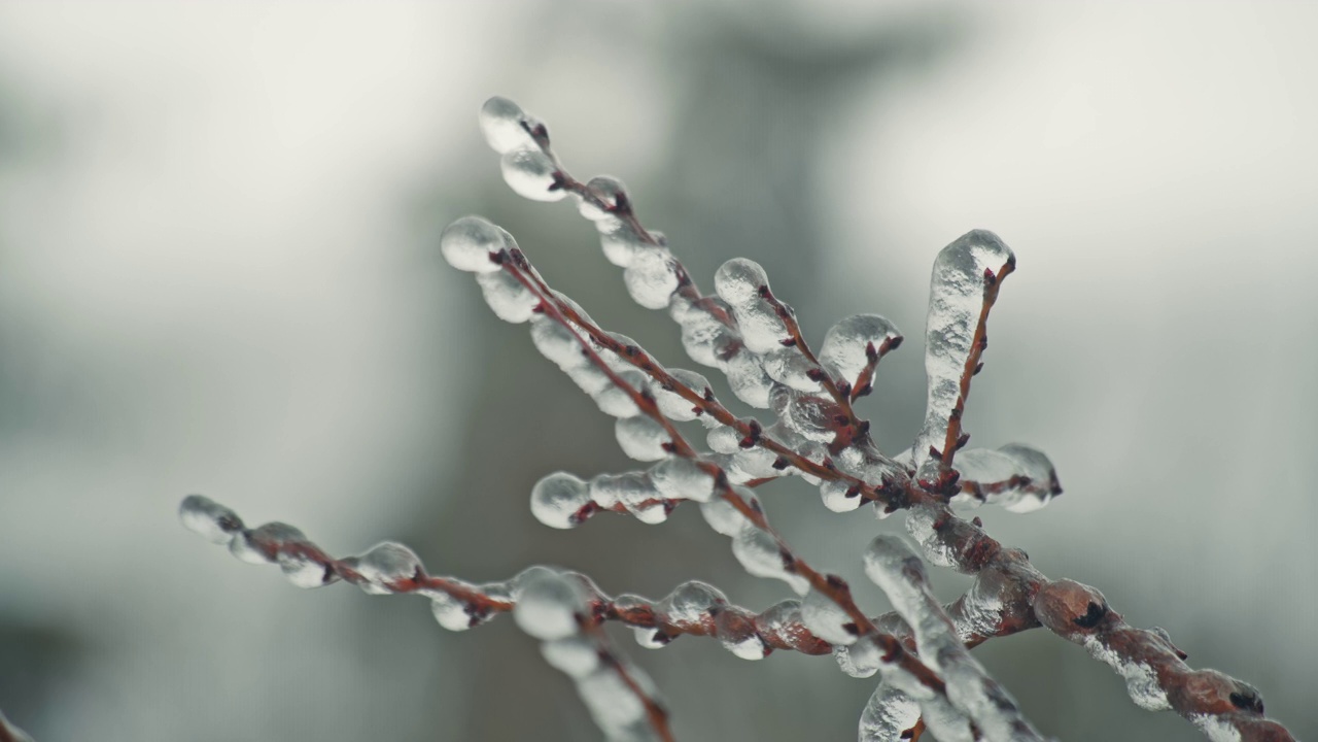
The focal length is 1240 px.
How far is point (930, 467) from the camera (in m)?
0.15
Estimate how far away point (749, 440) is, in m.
0.15
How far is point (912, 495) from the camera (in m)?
0.15
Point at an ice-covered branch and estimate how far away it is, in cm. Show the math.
Position in the image: (501, 596)
Edge pixels: (179, 516), (828, 643)
Span in the image = √((828 − 179)² + (643 − 516)²) = 661 px
True span ≈ 8.0 cm
Depth = focal length × true span ÷ span in the image = 1240 × 8.0 ÷ 661 = 15.0 cm
